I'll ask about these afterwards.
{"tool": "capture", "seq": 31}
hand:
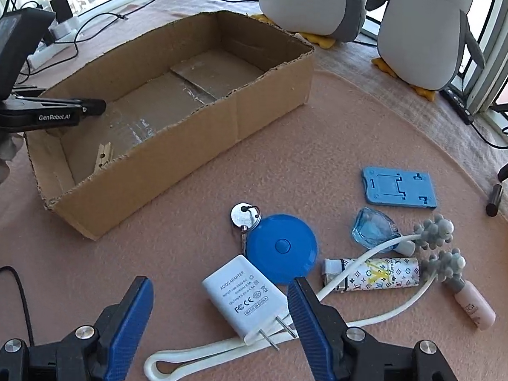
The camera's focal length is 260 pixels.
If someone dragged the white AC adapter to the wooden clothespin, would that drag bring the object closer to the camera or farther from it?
Farther

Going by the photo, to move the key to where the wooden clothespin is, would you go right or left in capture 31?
Left

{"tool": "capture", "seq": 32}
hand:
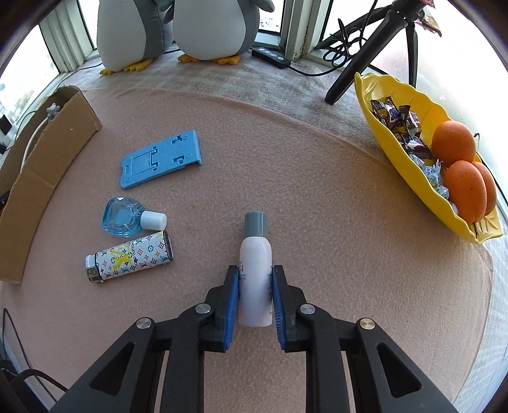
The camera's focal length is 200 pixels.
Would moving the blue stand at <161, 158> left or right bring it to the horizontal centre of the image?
Right

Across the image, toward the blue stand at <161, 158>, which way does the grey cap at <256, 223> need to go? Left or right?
Left

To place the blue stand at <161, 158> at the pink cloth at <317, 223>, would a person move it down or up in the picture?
Down

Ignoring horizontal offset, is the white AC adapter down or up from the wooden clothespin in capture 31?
Down

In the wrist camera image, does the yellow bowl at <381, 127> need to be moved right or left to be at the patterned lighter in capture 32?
Left

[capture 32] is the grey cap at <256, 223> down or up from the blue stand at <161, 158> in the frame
Down

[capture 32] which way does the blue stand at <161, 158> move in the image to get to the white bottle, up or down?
Down

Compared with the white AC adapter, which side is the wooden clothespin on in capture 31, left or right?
Left

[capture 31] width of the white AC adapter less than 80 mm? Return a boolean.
True

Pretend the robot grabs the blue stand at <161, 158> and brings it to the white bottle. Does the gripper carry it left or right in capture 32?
Right

